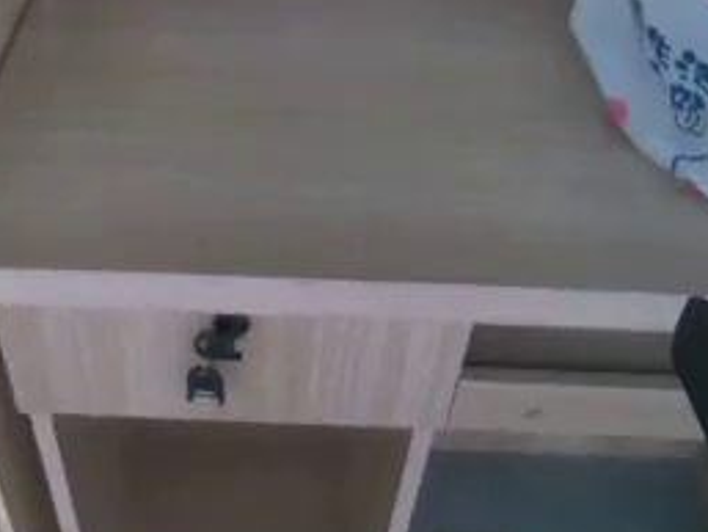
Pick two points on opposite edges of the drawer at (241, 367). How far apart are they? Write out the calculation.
Real size ~ 27.5 cm
Opposite edges: (8, 360), (456, 375)
Size in the image = sqrt((456 - 8)**2 + (375 - 360)**2) = 448 px
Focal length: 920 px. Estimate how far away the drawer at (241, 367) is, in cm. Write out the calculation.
Depth = focal length * real size / size in the image = 920 * 27.5 / 448 = 56.5 cm
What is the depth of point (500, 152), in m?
0.57
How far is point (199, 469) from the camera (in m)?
1.06
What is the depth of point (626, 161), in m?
0.57
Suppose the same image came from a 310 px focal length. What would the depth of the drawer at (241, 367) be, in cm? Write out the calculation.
Depth = focal length * real size / size in the image = 310 * 27.5 / 448 = 19.0 cm
